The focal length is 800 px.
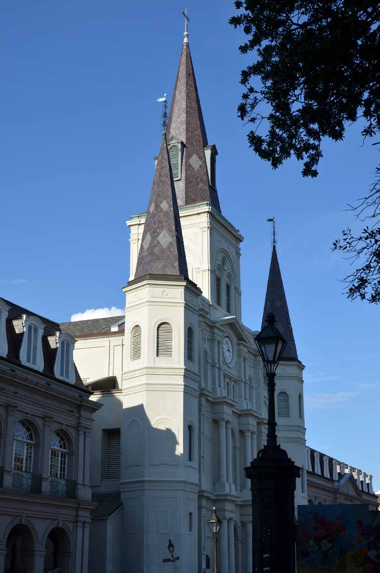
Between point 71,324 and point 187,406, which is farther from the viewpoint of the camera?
point 71,324

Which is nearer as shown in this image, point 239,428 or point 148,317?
point 148,317

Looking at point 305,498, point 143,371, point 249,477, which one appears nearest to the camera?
point 249,477

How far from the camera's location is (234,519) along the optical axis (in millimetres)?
48000

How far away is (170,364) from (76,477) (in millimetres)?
9570

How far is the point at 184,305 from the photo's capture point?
147ft

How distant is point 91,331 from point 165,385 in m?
11.5

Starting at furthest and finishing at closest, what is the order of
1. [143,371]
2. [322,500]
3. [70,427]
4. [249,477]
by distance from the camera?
[322,500], [143,371], [70,427], [249,477]

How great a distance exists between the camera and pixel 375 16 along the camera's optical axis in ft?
40.5

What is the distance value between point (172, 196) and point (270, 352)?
36.2m

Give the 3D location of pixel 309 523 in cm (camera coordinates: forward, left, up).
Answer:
(1146, -171, -339)

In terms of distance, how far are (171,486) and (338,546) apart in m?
30.8

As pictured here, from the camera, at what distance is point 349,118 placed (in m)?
13.2

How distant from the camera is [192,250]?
52.0 meters

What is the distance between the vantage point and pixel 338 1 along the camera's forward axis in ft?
43.3

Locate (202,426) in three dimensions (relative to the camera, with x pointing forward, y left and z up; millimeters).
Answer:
(46469, -730, -8115)

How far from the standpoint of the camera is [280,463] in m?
10.9

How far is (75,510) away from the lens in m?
35.5

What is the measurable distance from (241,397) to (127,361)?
10.9 metres

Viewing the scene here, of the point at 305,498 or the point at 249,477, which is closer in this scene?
the point at 249,477

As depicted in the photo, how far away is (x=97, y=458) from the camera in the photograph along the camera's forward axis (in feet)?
150

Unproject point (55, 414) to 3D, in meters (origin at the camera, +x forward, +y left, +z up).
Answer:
(34.97, 5.87, -5.57)

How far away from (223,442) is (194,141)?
21479 mm
